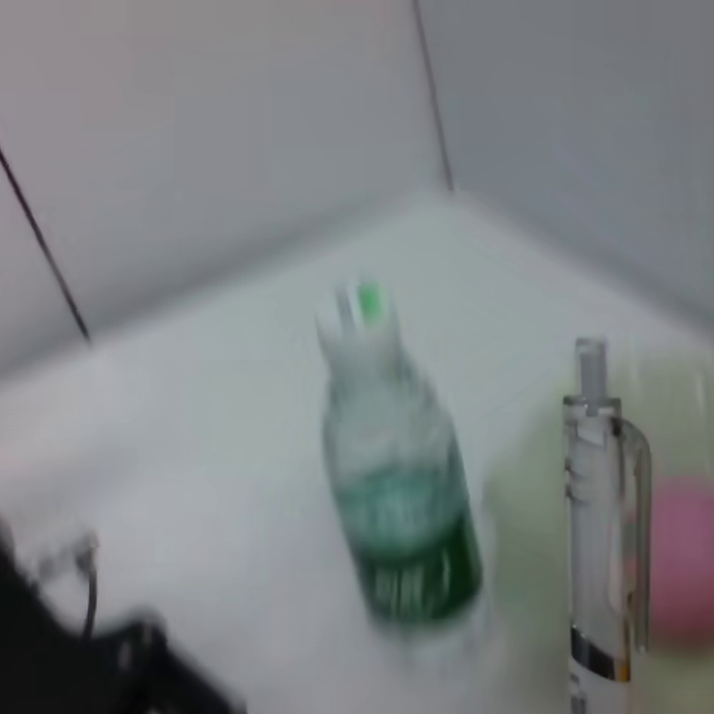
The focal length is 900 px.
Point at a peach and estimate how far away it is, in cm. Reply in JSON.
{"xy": [699, 560], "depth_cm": 37.8}
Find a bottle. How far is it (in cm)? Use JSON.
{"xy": [403, 506], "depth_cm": 37.0}
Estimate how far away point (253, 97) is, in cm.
74.0
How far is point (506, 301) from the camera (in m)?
0.665
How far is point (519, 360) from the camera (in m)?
0.605
